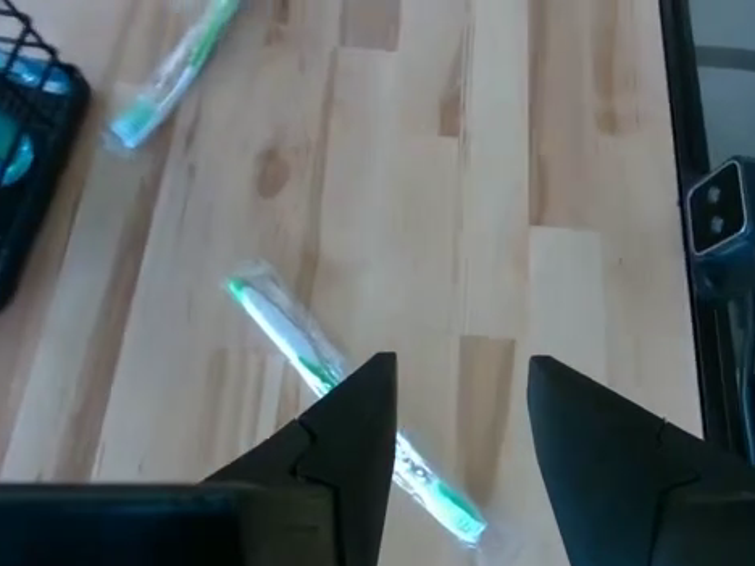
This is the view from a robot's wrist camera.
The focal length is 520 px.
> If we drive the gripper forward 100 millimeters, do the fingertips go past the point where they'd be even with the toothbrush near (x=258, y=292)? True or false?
False
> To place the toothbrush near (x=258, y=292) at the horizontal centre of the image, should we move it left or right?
Right
